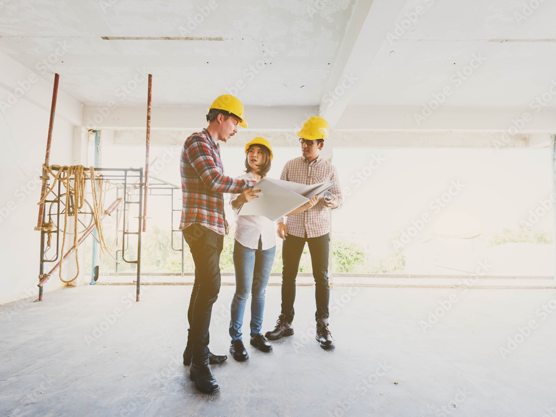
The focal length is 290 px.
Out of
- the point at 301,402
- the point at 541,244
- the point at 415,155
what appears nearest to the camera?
the point at 301,402

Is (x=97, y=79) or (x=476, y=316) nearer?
(x=476, y=316)

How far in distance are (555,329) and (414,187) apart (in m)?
7.24

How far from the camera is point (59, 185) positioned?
3563 mm

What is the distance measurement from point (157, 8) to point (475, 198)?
12.0 meters

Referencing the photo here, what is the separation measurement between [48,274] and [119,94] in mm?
2627

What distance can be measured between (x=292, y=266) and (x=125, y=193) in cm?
261

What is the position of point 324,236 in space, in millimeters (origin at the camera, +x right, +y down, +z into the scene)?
(354, 219, 2218)

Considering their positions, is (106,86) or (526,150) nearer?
(106,86)

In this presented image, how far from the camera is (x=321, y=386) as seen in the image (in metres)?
1.59

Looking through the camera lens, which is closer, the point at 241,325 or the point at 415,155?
the point at 241,325

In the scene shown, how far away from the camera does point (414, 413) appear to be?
137cm

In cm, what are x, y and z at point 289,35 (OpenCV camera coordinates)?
(12, -176, 295)

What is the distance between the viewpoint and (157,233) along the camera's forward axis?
8464 mm

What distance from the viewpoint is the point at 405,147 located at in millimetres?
5612

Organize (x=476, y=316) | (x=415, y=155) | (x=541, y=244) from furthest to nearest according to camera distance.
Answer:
1. (x=541, y=244)
2. (x=415, y=155)
3. (x=476, y=316)

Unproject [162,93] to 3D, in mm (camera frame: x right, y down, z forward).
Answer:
(-1697, -1690, 4244)

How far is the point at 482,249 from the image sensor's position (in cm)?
1112

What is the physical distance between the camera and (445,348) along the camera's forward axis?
217cm

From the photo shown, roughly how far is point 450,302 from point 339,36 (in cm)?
340

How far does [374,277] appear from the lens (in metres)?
6.23

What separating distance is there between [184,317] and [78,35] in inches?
119

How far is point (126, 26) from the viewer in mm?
2793
